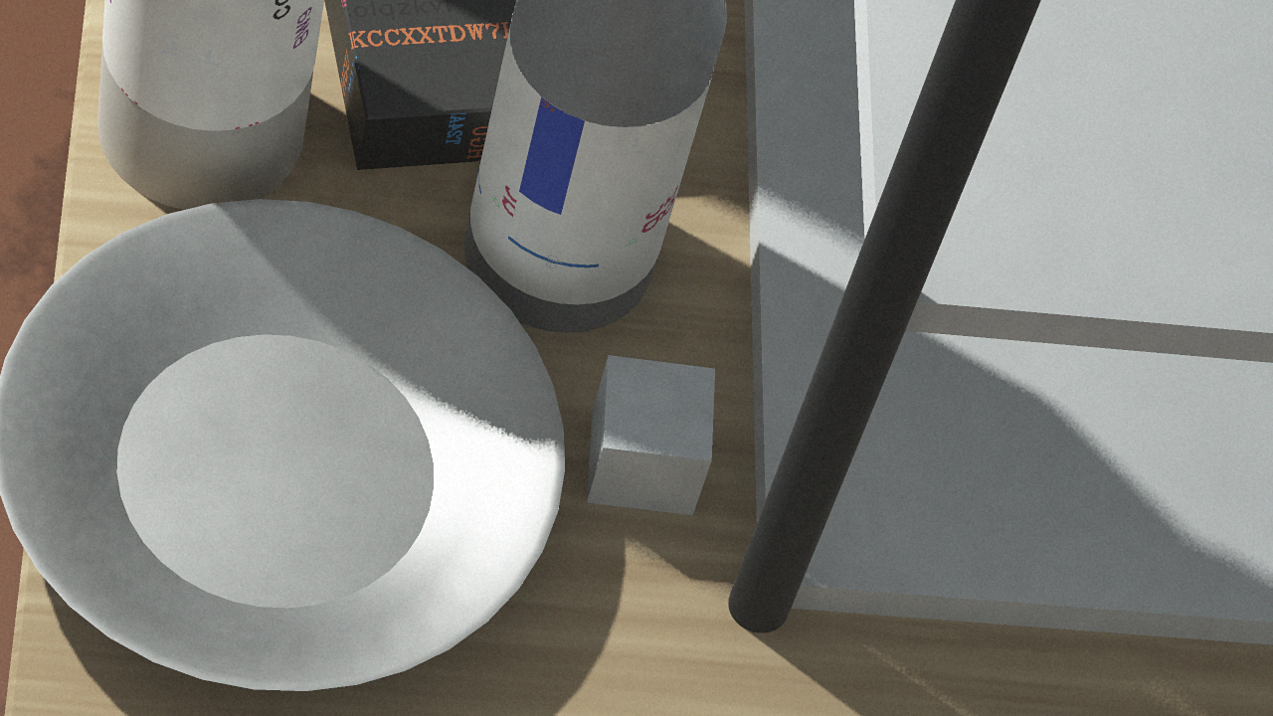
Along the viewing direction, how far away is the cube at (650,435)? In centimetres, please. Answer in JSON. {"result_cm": 100.4}
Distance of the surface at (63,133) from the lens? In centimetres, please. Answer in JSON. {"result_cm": 181.8}
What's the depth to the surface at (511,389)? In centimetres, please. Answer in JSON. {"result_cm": 102.0}
